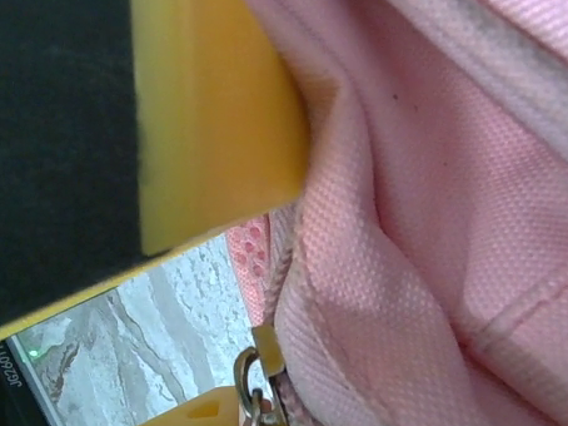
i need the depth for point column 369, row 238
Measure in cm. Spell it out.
Seven centimetres
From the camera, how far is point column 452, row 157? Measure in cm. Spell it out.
Eight centimetres
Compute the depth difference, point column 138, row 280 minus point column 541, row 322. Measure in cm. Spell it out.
Twelve centimetres
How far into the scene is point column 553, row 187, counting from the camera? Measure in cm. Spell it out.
Eight centimetres
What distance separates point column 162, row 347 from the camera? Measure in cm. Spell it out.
Nineteen centimetres
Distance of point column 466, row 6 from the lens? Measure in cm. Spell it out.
Seven centimetres
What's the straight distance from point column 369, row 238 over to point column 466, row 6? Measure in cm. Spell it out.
Three centimetres
